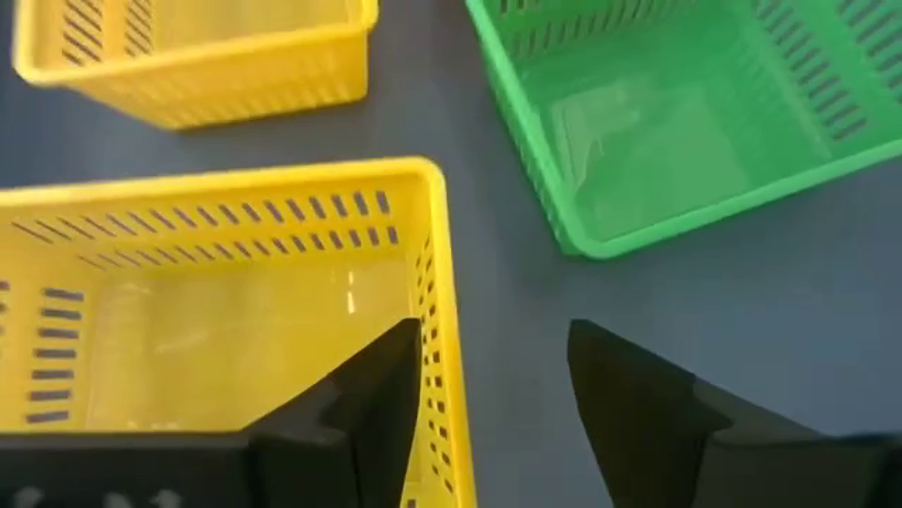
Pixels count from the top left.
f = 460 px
* **finger alignment to the green basket @ <677, 113>:** Right by 87 millimetres, then up by 47 millimetres.
* **L/R of the yellow basket @ <227, 302> w.r.t. gripper:** Left.
* **forward reach from the gripper tips to the yellow basket @ <227, 302>:** 62 millimetres.
